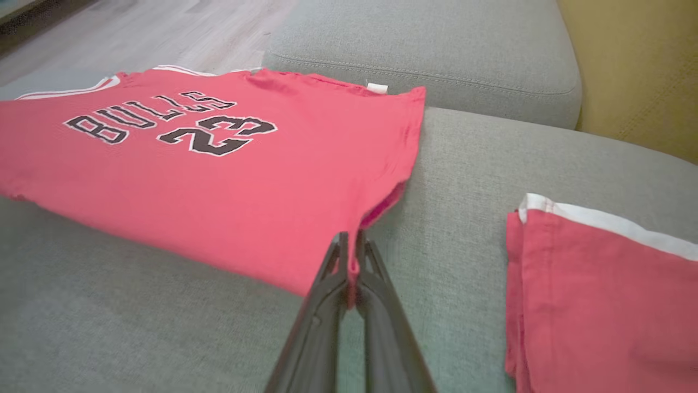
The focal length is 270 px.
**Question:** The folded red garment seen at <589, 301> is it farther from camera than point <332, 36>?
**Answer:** nope

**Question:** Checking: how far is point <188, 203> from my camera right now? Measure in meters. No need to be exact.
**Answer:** About 0.17m from the camera.

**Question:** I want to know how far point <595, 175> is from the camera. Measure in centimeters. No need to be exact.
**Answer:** It's 25cm away.

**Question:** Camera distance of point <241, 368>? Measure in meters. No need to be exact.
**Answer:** 0.16m or so.

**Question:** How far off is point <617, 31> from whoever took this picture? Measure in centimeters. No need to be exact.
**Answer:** 38cm or so.

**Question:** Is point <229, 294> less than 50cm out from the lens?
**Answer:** yep

